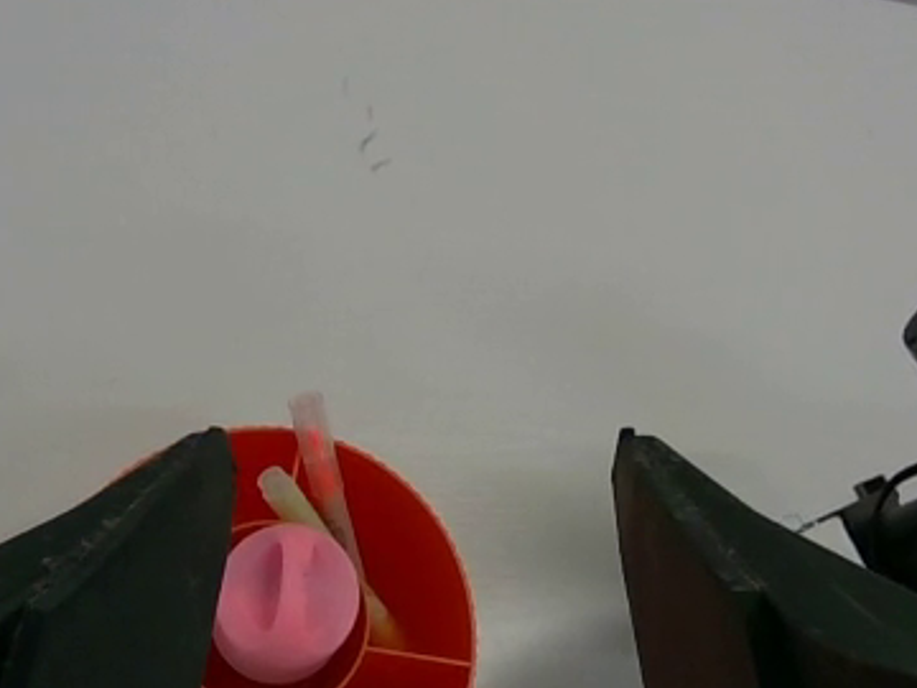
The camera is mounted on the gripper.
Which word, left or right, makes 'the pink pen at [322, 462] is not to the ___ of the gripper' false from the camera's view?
left
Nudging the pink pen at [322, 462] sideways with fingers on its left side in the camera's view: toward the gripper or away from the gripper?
toward the gripper
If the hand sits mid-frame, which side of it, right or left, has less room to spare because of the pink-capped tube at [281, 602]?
left
